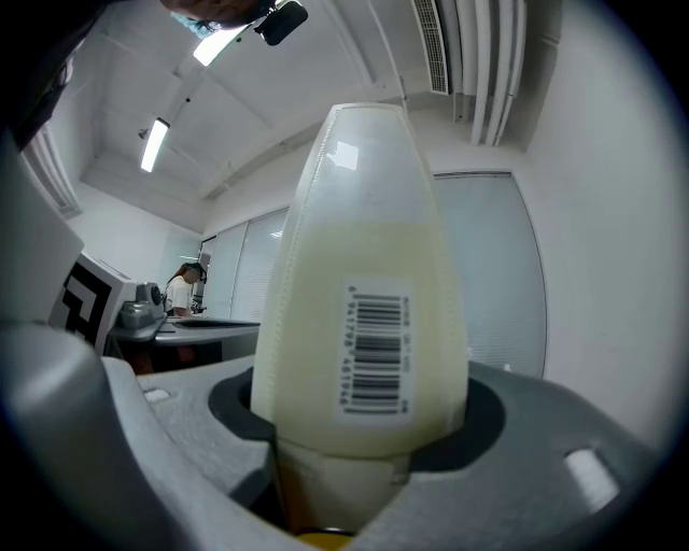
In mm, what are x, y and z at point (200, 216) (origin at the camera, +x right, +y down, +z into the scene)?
(-3507, -1301, 3053)

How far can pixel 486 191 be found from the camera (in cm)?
109.4

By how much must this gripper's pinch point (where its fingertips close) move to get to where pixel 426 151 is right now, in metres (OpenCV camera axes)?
(0.869, -1.329, 1.295)

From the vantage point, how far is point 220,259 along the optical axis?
2368 millimetres

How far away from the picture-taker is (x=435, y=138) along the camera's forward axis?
4.595ft

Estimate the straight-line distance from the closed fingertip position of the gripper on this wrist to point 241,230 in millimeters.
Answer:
2825

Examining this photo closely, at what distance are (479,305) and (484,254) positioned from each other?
0.385 meters

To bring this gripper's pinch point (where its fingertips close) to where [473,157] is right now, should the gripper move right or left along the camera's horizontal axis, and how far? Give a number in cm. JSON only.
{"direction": "right", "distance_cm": 128.4}

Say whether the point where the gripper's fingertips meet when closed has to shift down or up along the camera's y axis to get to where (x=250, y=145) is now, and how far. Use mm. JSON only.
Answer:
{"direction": "up", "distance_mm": 2101}

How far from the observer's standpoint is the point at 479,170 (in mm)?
1129

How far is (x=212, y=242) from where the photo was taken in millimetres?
2752

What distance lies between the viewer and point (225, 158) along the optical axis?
2199mm

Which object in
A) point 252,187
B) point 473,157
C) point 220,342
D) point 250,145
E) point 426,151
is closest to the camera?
point 220,342

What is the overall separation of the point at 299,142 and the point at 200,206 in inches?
116.32

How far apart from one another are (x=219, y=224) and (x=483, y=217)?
13.549ft

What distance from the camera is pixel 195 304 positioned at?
244.6 cm

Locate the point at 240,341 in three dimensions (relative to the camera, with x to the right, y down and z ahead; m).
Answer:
(-0.082, 0.056, 0.109)

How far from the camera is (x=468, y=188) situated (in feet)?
3.820

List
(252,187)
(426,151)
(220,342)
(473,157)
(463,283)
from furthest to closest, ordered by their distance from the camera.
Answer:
(252,187), (426,151), (473,157), (463,283), (220,342)

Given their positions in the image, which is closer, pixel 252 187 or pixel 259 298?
pixel 259 298

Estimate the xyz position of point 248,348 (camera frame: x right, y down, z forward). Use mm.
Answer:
(-79, 63, 113)

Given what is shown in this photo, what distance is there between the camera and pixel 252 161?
2481mm

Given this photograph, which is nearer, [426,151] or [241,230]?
[426,151]

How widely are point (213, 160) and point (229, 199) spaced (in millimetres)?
878

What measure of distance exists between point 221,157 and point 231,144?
39.7cm

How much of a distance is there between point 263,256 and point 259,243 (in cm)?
23.6

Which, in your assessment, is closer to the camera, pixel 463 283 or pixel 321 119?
pixel 463 283
